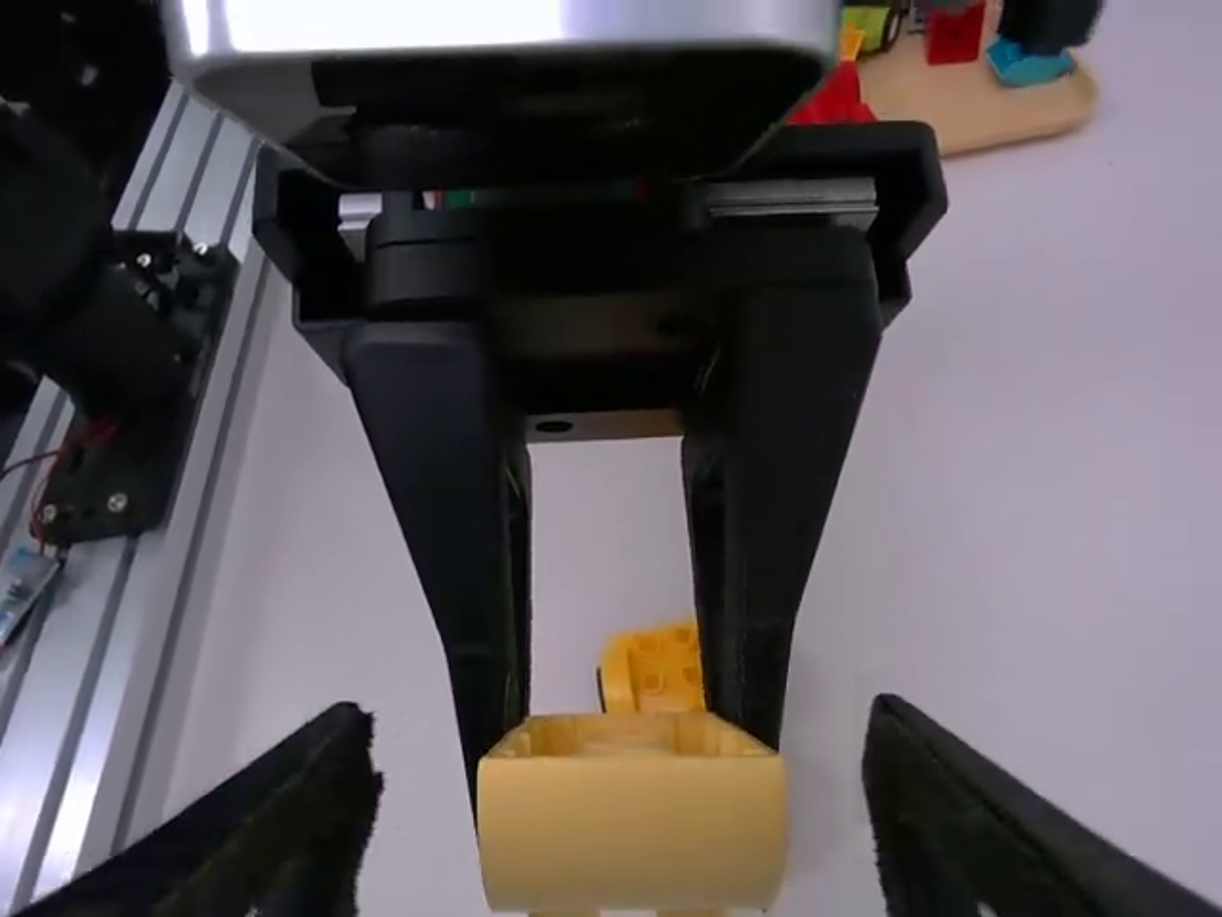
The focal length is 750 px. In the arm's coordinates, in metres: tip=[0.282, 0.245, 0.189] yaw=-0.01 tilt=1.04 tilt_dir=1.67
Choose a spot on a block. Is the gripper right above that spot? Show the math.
Block: at (631, 828)
Where the gripper would land: (618, 741)
Error right in the image: about 0.003 m
Error up in the image: about -0.012 m
Image right, in the arm's axes = (cos(yaw), sin(yaw)) = (cos(-0.01), sin(-0.01)) = (1.000, -0.010)
Image up, in the arm's axes = (-sin(yaw), cos(yaw)) = (0.010, 1.000)
Move = error right * image right + error up * image up = 0.003 * (1.000, -0.010) + (-0.012) * (0.010, 1.000) = (0.003, -0.012) m
New position = tip + move = (0.282, 0.245) + (0.003, -0.012) = (0.285, 0.233) m
Distance to move = sqrt(0.003^2 + (-0.012)^2) = 0.012 m
Lined up (within 0.02 m)? 0.012 < 0.02, so yes
